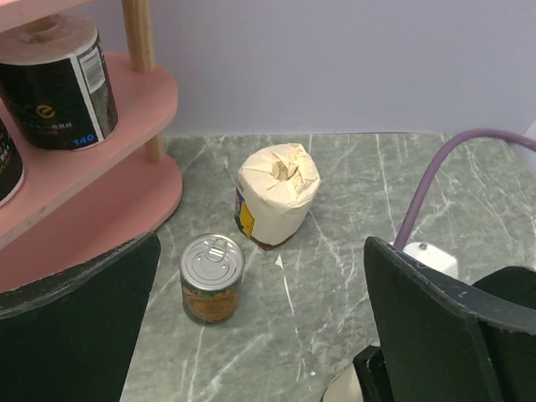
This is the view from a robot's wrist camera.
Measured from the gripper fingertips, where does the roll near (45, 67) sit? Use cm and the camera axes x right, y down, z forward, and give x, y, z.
(-18.5, -12.9, 15.3)
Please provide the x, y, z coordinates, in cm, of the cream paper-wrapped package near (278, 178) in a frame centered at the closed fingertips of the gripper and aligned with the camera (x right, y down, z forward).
(1.2, -4.7, 36.0)
